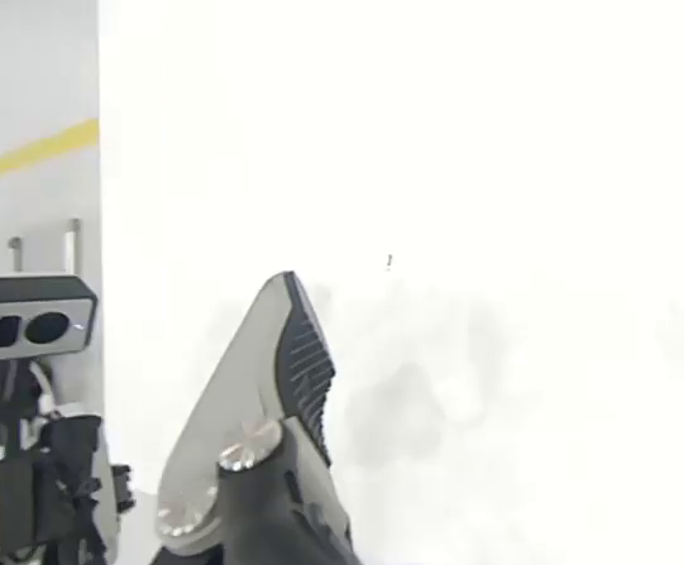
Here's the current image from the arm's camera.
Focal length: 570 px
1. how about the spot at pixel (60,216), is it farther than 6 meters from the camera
no
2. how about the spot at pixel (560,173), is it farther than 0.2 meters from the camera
yes
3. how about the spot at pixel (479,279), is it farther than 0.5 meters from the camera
no
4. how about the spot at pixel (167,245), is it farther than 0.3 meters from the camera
yes
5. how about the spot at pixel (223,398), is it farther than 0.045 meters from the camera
yes
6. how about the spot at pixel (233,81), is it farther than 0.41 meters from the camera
yes
